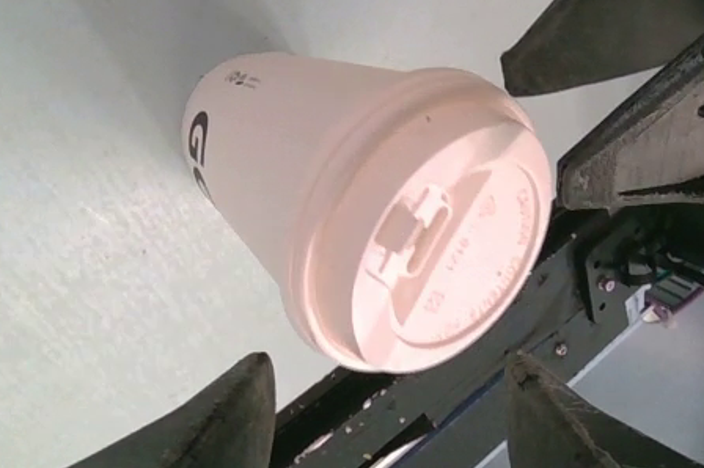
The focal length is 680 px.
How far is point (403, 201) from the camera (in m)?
0.17
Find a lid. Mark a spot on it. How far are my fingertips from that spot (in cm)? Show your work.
Where the fingertips would meet: at (387, 366), depth ≈ 14.9 cm
Lid: at (431, 239), depth ≈ 18.3 cm
Forward = object depth - fingertip depth = 18.3 - 14.9 = 3.4 cm
Right of the fingertips ≈ 1.1 cm
Down from the fingertips ≈ -3.0 cm
Straight-line distance = √(forward² + right² + down²) = √(3.4² + 1.1² + (-3.0)²) = 4.7 cm
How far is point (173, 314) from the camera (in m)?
0.28
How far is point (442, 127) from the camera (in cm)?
16.4
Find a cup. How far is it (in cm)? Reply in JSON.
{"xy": [374, 171], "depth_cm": 16.2}
